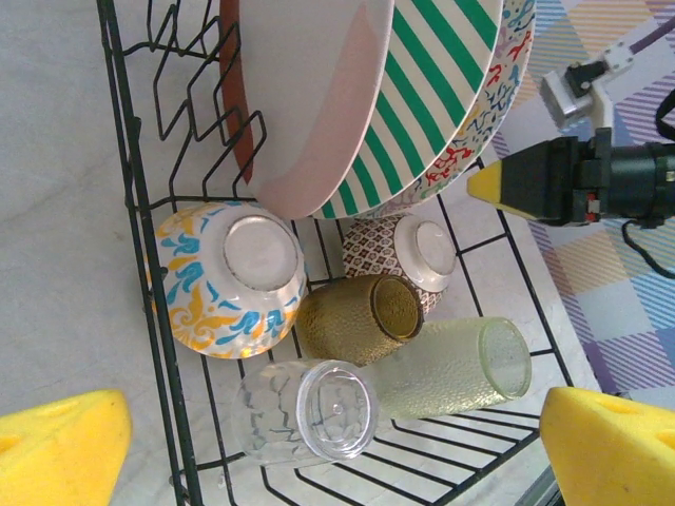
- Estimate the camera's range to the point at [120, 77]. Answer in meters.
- 0.212 m
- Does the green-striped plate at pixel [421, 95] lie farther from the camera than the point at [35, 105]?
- No
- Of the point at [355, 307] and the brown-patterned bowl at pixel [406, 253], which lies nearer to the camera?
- The point at [355, 307]
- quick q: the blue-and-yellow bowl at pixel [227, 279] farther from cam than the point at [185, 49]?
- No
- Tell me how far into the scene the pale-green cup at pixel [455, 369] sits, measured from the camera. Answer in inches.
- 11.4 in
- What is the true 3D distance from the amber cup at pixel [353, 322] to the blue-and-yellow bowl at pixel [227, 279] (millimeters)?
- 94 mm
